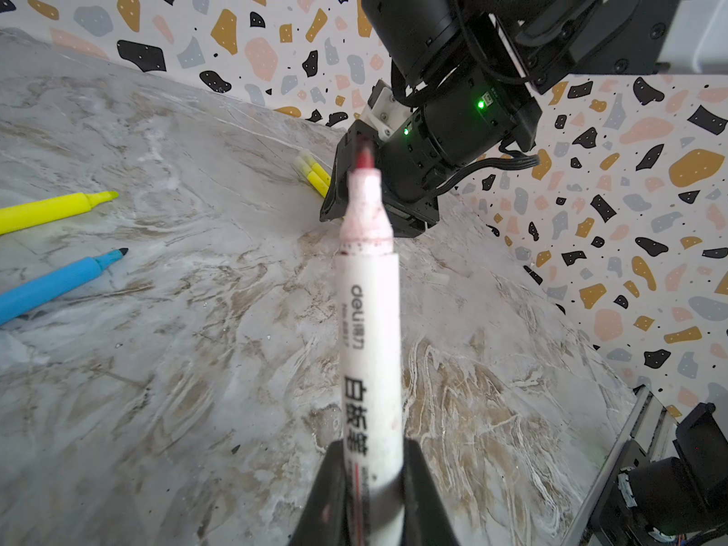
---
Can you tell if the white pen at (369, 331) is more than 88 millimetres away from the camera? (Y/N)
N
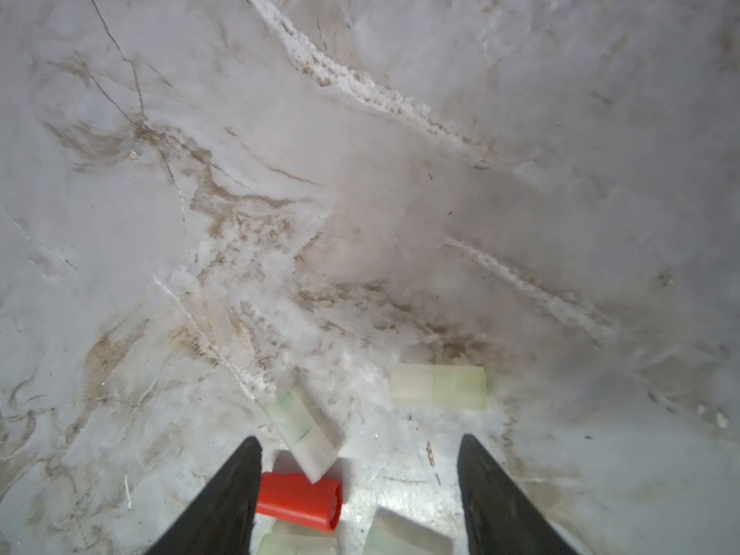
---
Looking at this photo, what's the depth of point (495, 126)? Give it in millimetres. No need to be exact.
125 millimetres
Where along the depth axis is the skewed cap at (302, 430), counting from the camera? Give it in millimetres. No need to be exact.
136 millimetres
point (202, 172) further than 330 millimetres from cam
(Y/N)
N
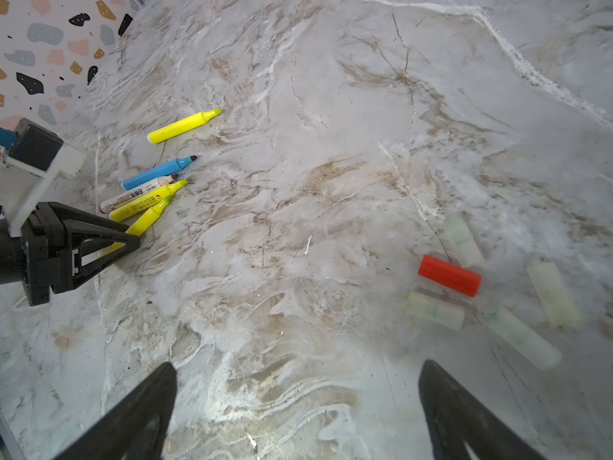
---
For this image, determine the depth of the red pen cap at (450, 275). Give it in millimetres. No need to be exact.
188 millimetres
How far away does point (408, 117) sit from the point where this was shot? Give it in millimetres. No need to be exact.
257 millimetres
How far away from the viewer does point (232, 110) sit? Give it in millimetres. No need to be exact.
349 millimetres
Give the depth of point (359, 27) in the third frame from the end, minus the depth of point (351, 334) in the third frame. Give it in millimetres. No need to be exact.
397 millimetres
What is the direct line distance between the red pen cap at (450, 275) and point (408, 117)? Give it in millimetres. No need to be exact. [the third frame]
151 millimetres
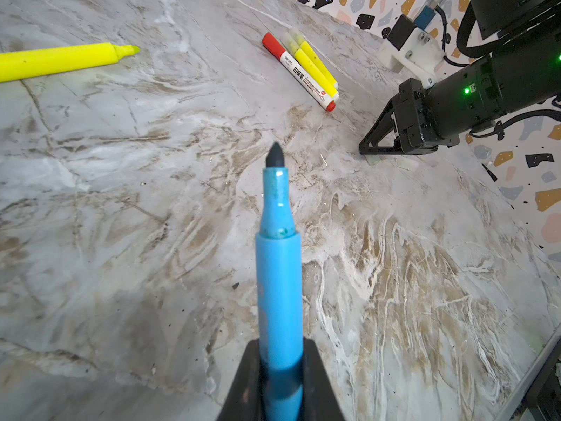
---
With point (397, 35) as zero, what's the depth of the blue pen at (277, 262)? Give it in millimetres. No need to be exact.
-218 millimetres
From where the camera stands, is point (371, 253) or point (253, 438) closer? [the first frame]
point (371, 253)
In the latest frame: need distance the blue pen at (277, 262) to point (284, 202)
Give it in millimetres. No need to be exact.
16 millimetres
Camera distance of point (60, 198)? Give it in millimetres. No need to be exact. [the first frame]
263 millimetres
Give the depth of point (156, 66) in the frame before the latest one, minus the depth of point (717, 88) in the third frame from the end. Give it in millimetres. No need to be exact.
356 millimetres
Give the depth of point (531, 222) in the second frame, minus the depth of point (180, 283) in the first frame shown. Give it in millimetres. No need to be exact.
-153 millimetres
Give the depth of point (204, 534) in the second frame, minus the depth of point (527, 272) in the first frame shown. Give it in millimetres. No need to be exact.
-596 millimetres
